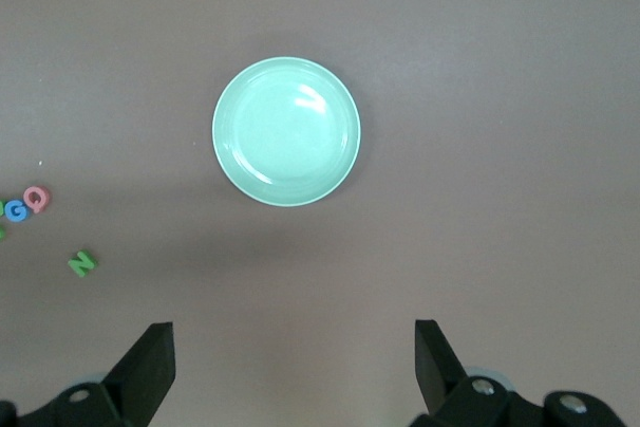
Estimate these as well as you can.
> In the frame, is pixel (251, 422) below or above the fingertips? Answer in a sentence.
In the frame, pixel (251, 422) is below the fingertips.
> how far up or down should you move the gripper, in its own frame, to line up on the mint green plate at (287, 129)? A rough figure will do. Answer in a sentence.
The TCP, moving up or down in the gripper's frame to center on the mint green plate at (287, 129), needs to go 8cm up.
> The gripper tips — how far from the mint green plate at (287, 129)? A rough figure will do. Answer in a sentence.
The mint green plate at (287, 129) is located 42cm from the end effector's fingertips.
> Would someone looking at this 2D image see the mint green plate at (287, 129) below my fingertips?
No.
